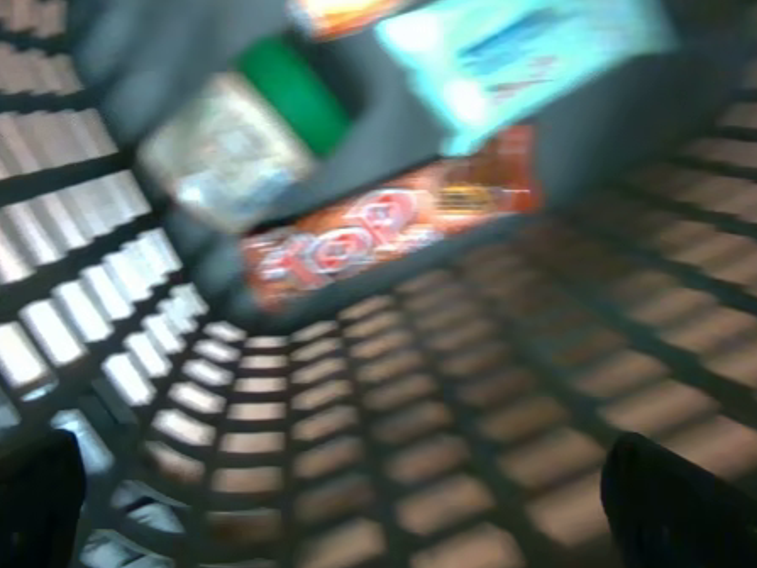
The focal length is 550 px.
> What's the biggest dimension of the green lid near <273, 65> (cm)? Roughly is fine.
6 cm end to end.
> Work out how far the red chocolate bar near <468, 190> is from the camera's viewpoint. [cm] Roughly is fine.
I'd say 32 cm.
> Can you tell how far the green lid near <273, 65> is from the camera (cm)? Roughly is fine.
It's about 25 cm away.
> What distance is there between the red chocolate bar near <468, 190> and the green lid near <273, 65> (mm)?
That's roughly 131 mm.
